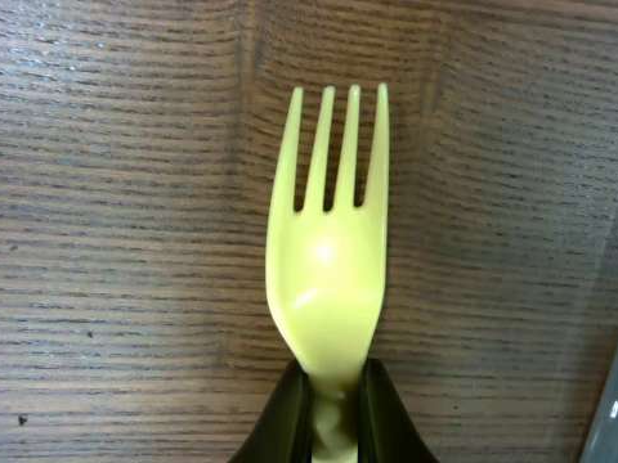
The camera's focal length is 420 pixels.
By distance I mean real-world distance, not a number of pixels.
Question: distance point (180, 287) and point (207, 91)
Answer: 1.6 inches

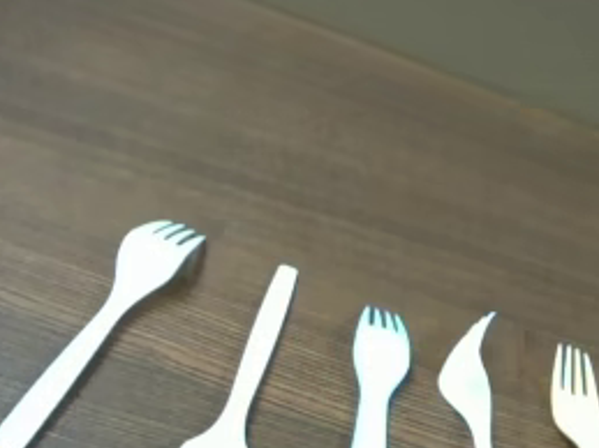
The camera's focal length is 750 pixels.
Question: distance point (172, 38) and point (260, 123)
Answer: 4.2 inches

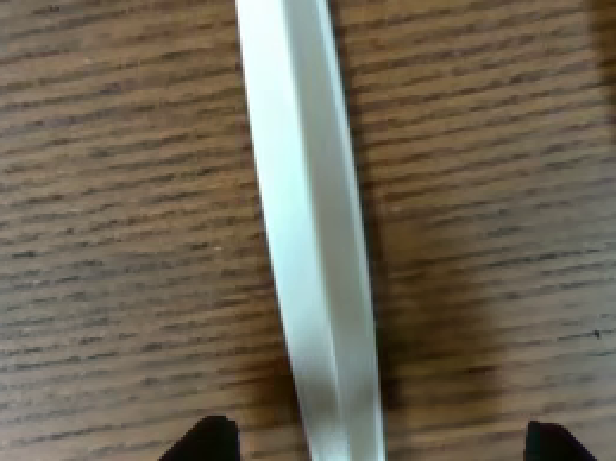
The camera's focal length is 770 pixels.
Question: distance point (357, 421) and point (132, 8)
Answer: 2.3 inches

